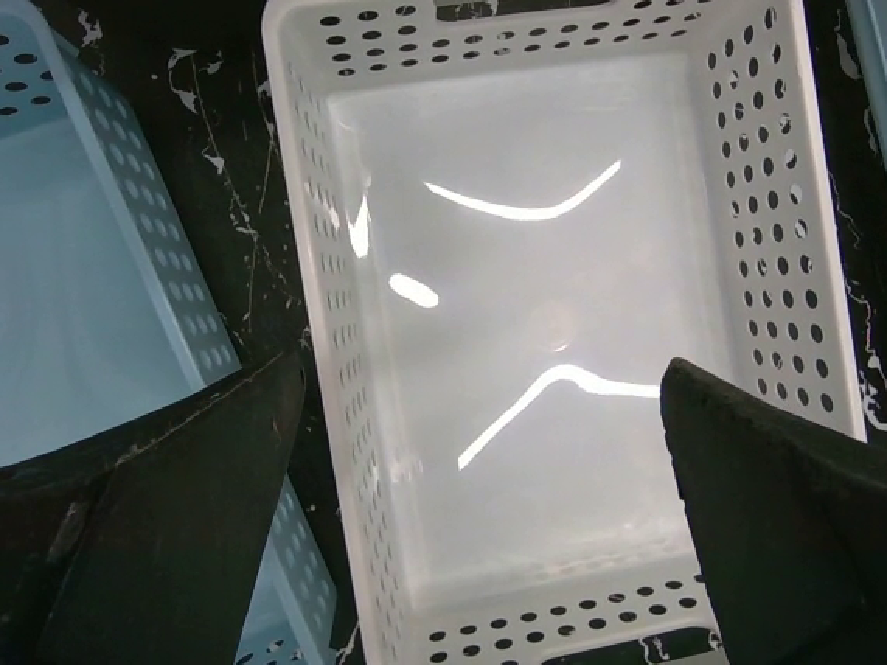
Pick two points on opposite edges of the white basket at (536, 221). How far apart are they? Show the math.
Physical span ≈ 20.5 cm
Edge pixels: (314, 336), (838, 259)
Span in the image = sqrt((838 - 314)^2 + (336 - 259)^2) = 530 px
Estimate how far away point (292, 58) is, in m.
0.232
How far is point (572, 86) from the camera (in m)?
0.314
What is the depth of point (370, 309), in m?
0.303
